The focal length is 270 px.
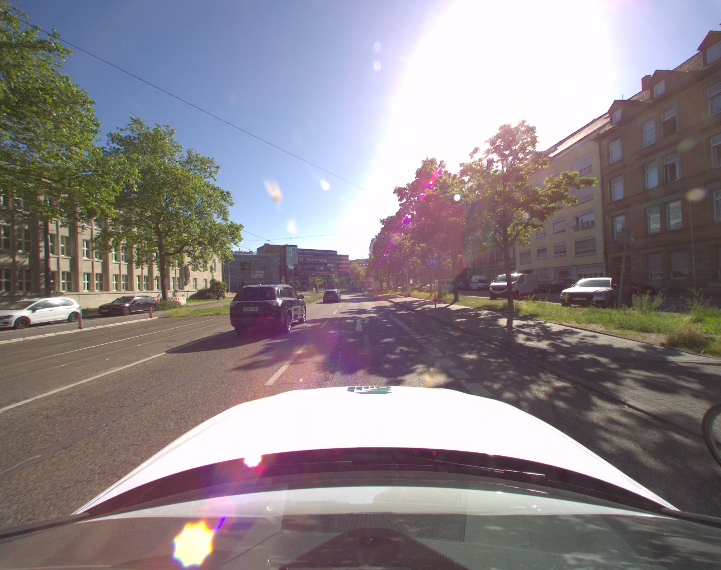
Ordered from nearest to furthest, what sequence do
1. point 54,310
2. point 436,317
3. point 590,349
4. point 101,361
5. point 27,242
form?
point 590,349 < point 101,361 < point 436,317 < point 54,310 < point 27,242

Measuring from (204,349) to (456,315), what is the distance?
10.0 metres

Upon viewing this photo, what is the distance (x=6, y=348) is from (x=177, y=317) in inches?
309

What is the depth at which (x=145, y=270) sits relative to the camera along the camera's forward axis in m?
36.9

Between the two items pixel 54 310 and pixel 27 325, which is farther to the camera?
pixel 54 310

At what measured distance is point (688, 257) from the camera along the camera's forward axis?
19.5m

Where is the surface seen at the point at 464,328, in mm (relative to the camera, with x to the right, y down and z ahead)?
(3372, 1520, 9181)

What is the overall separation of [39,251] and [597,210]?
52385 mm

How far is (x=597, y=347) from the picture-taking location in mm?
6067

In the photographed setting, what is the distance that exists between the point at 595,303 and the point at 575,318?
436 cm

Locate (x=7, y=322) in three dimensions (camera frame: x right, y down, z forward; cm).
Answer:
(-1862, 200, 1405)

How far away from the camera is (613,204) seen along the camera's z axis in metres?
24.7

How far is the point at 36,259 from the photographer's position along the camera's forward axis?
24231mm

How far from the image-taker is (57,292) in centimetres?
2597

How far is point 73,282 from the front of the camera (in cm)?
2748

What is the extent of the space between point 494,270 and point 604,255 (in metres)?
20.0

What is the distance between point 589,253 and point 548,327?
26.1 meters

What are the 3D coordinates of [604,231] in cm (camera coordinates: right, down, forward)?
(2282, -485, 2574)

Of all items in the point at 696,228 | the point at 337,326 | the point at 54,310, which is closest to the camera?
the point at 337,326

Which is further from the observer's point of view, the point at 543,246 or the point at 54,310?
the point at 543,246

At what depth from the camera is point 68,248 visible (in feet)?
89.6

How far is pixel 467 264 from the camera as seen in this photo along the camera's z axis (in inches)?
2208

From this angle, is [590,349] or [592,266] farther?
[592,266]
